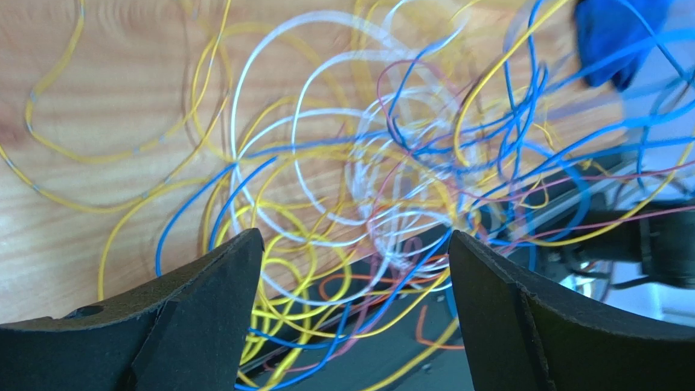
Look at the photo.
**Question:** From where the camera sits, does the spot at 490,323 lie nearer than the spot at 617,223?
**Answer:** Yes.

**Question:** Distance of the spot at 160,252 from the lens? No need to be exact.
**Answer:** Around 203 millimeters.

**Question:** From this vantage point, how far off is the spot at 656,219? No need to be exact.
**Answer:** Around 385 millimeters.

